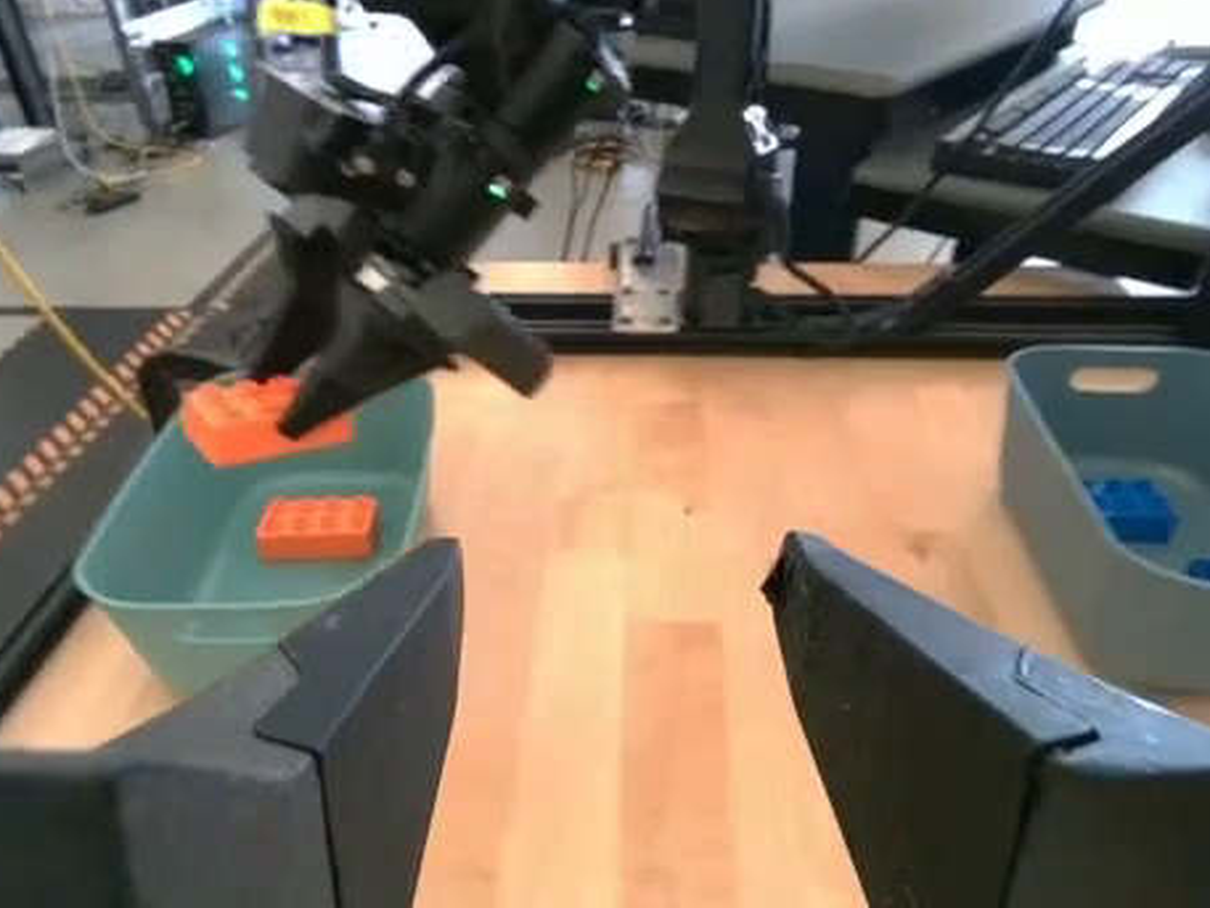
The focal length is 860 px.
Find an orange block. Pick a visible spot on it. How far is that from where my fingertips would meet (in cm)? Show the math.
Where the fingertips would meet: at (618, 590), depth ≈ 11.0 cm
Orange block: at (316, 528), depth ≈ 49.3 cm
Forward = object depth - fingertip depth = 49.3 - 11.0 = 38.3 cm
Right of the fingertips ≈ -13.8 cm
Down from the fingertips ≈ 3.2 cm
Distance = sqrt(forward^2 + right^2 + down^2) = sqrt(38.3^2 + (-13.8)^2 + 3.2^2) = 40.8 cm
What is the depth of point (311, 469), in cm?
55.0
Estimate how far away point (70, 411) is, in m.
2.324
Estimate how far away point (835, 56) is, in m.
0.877
